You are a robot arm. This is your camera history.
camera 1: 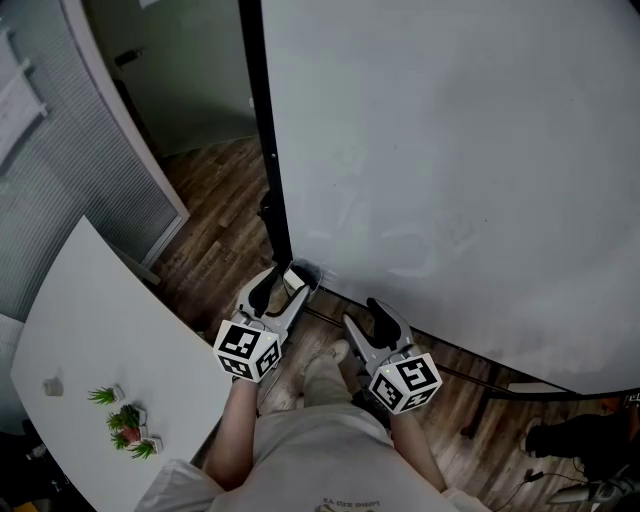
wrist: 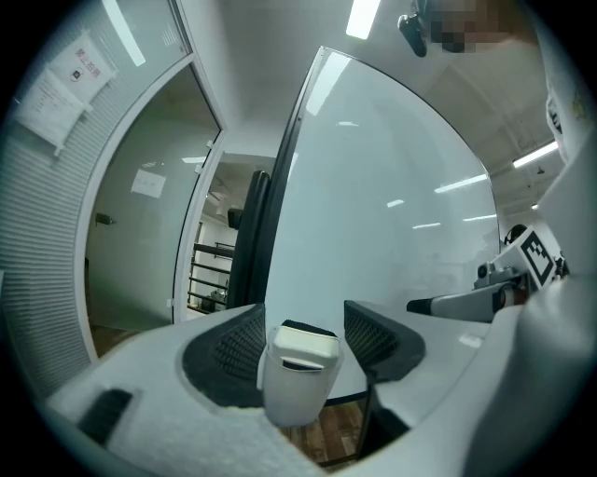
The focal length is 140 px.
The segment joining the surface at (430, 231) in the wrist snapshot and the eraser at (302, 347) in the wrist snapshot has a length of 28.4cm.
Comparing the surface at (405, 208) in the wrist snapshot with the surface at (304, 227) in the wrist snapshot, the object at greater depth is the surface at (405, 208) in the wrist snapshot.
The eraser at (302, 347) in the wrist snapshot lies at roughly 8.8cm from the camera.
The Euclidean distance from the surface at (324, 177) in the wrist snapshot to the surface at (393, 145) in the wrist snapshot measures 17.6cm.
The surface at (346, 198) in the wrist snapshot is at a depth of 17.6cm.
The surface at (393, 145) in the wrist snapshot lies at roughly 20.9cm from the camera.
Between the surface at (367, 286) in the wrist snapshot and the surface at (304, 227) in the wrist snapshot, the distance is 11.4cm.
